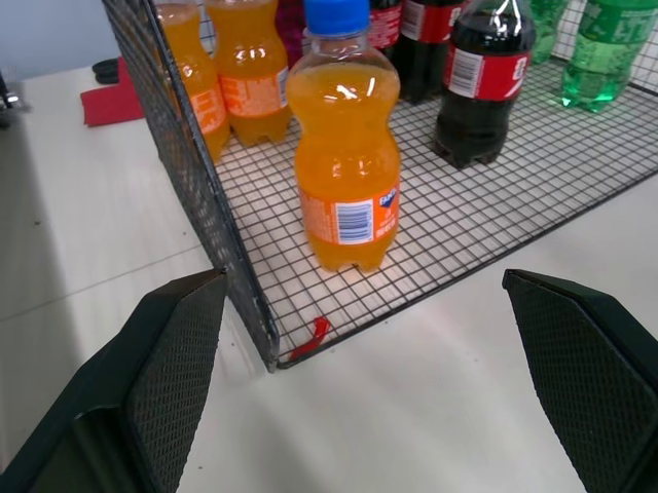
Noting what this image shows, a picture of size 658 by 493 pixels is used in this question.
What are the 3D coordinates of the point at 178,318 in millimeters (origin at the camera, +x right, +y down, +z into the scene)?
(-27, 13, 73)

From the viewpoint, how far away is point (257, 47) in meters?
0.32

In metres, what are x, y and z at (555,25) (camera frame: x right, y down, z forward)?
(0.253, -0.248, 0.447)

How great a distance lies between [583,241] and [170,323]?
30.3cm

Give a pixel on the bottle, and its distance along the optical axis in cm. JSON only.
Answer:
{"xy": [345, 153], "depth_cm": 21.2}

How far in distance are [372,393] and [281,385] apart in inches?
1.93

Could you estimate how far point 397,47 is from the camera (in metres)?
0.38

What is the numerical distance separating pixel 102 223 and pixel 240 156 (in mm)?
126

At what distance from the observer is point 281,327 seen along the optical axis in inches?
9.68

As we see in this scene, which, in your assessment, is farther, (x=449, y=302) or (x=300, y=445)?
(x=449, y=302)

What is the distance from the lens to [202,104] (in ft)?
1.03

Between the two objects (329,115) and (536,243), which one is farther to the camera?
(536,243)

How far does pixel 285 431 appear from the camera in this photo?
0.664ft

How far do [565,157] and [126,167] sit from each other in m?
0.40

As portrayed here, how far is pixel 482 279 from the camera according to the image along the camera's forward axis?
268 mm

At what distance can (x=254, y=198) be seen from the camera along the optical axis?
329 mm

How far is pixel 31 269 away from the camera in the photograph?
0.29 meters

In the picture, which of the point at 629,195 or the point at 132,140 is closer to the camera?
the point at 629,195
